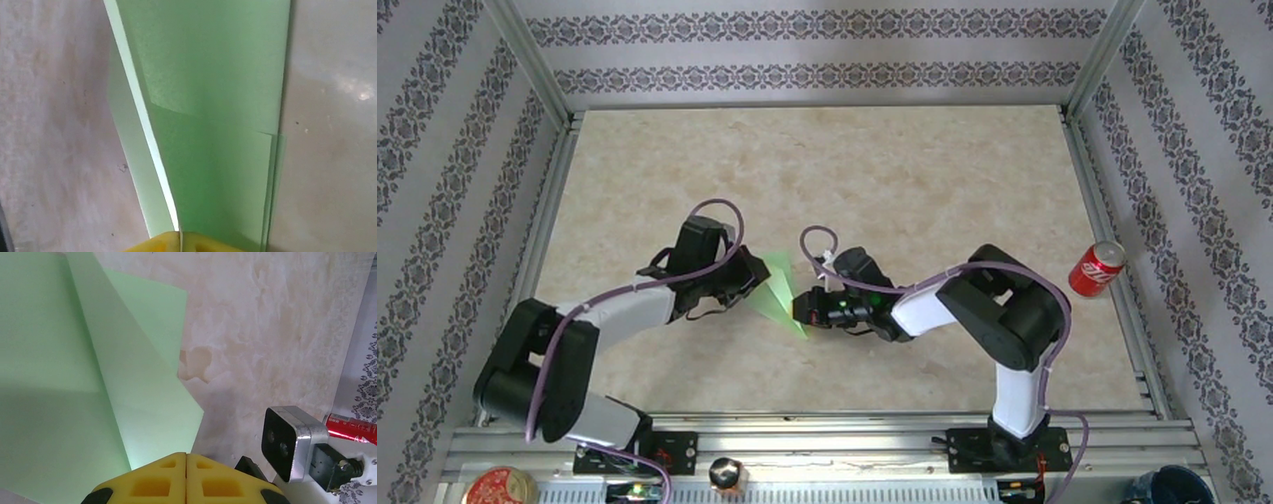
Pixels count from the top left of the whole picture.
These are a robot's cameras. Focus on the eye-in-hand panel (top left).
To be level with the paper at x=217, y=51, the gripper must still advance 1.6 cm.
